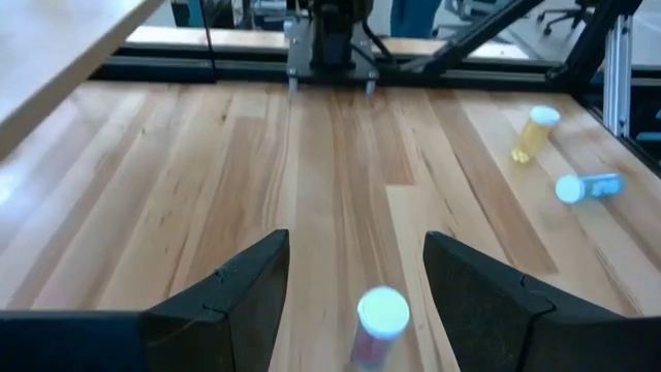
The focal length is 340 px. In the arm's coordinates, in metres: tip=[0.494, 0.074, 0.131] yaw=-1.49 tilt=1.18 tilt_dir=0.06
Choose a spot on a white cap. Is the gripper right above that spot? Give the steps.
White cap: pixel (381, 317)
Going straight down, the gripper lands: below the image
Error right in the image ≈ 0.018 m
Error up in the image ≈ 0.017 m
Image right, in the arm's axes = (cos(yaw), sin(yaw)) = (cos(-1.49), sin(-1.49)) = (0.081, -0.997)
Image up, in the arm's axes = (-sin(yaw), cos(yaw)) = (0.997, 0.081)
Move = error right × image right + error up × image up = 0.018 × (0.081, -0.997) + 0.017 × (0.997, 0.081) = (0.018, -0.017) m
New position = tip + move = (0.494, 0.074) + (0.018, -0.017) = (0.512, 0.057) m
Length of the move = √(0.018² + (-0.017)²) = 0.025 m
Lined up (within 0.02 m)? 0.025 ≥ 0.02, so no
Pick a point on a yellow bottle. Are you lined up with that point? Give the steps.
Yellow bottle: pixel (535, 131)
Going straight down, the gripper lands: below the image
Error right in the image ≈ 0.203 m
Error up in the image ≈ 0.225 m
Image right, in the arm's axes = (cos(yaw), sin(yaw)) = (cos(-1.49), sin(-1.49)) = (0.081, -0.997)
Image up, in the arm's axes = (-sin(yaw), cos(yaw)) = (0.997, 0.081)
Move = error right × image right + error up × image up = 0.203 × (0.081, -0.997) + 0.225 × (0.997, 0.081) = (0.241, -0.184) m
New position = tip + move = (0.494, 0.074) + (0.241, -0.184) = (0.735, -0.110) m
Length of the move = √(0.241² + (-0.184)²) = 0.303 m
Lined up (within 0.02 m)? 0.303 ≥ 0.02, so no
